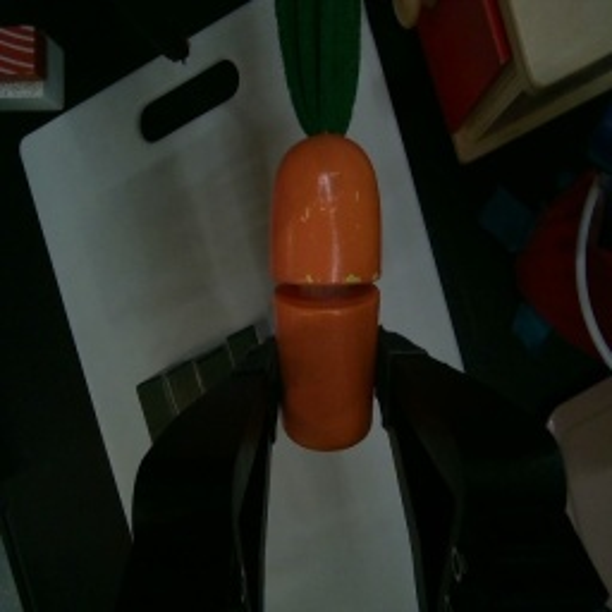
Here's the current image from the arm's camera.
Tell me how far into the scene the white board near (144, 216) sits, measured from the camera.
Estimated at 25.7 centimeters.
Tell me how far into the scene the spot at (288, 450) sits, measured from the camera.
Estimated at 25.5 centimeters.
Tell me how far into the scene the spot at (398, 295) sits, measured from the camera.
Estimated at 25.3 centimeters.
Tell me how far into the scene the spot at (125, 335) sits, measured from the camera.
Estimated at 25.9 centimeters.
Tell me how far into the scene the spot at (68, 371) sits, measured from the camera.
Estimated at 26.5 centimeters.
